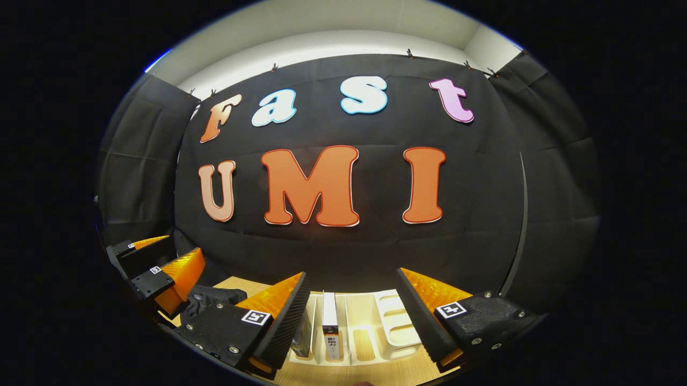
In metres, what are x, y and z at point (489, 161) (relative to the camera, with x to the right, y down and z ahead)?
(0.616, -0.173, 0.529)

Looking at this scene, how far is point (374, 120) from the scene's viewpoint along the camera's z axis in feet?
1.819

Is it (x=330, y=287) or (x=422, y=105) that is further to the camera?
(x=330, y=287)

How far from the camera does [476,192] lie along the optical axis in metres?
0.545

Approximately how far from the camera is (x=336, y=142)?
1.865 feet

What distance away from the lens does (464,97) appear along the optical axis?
518 mm

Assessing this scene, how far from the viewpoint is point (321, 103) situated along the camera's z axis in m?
0.575

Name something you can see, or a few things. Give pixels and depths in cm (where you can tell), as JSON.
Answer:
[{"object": "white-spined book", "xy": [330, 321], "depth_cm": 23.2}, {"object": "schoolbag", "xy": [212, 297]}, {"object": "darker book", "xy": [302, 336]}, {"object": "rack", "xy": [394, 321], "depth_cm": 28.3}]

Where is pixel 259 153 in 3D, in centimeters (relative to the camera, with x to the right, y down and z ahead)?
(-33.2, -19.2, 59.2)

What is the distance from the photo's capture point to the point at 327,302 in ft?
1.007

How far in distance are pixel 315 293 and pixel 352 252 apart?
0.302 meters

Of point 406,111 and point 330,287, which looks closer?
point 406,111

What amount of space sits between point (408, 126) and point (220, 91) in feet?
3.393

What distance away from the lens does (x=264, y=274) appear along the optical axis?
67.6 cm

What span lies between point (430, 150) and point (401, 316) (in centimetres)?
58.9

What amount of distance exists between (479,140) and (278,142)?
0.822 m

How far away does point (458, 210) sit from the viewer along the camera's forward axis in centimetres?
55.9
